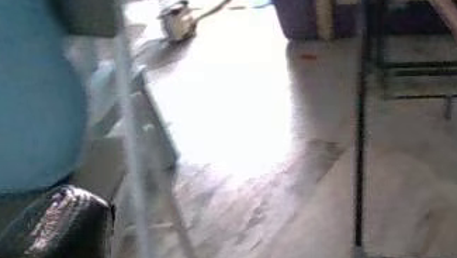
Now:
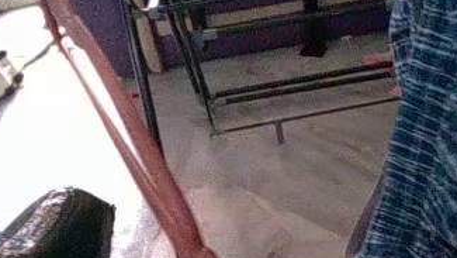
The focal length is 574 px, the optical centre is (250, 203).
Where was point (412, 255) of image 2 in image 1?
out of view
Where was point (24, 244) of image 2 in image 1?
on the gripper
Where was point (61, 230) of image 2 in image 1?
on the gripper
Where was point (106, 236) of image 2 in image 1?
on the gripper
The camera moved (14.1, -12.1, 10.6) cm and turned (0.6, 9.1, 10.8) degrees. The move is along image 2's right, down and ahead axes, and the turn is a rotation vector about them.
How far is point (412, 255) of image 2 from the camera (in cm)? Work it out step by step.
Match in image 1: out of view, so can't triangulate
Estimated depth ≈ 36.6 cm
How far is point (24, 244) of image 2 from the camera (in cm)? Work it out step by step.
Match in image 1: it moves with the camera, so can't triangulate
Estimated depth ≈ 7.5 cm
